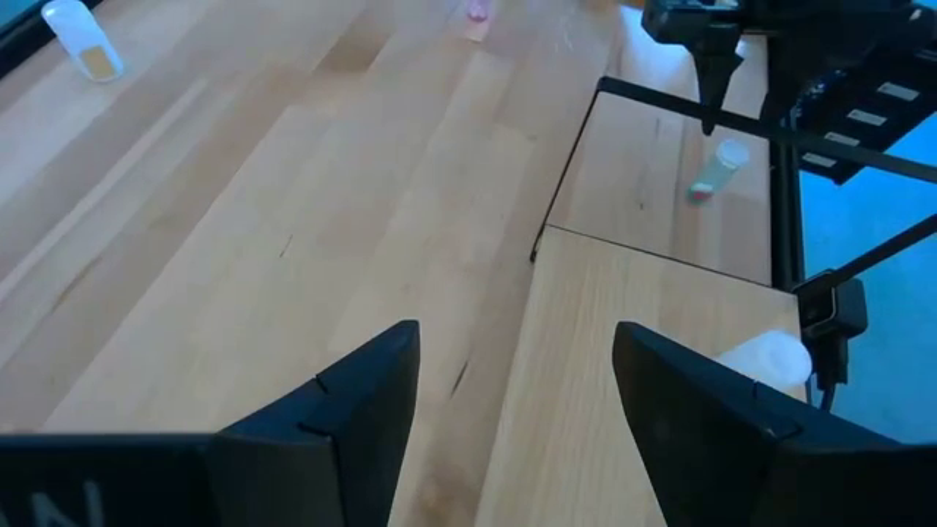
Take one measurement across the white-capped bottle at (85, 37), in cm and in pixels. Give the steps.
Physical size ≈ 3.6 cm
Endpoints: (66, 51), (100, 27)
Size in the image = √((100 - 66)² + (51 - 27)²) = 42 px
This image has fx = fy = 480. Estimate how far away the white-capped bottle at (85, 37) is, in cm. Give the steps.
Distance from the camera = focal length × physical size / size in the image = 480 × 3.6 / 42 = 41.1 cm
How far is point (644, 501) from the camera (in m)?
0.273
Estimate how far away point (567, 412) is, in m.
0.294
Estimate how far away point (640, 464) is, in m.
0.283
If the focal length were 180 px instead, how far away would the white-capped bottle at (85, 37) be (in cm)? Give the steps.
Distance from the camera = focal length × physical size / size in the image = 180 × 3.6 / 42 = 15.4 cm
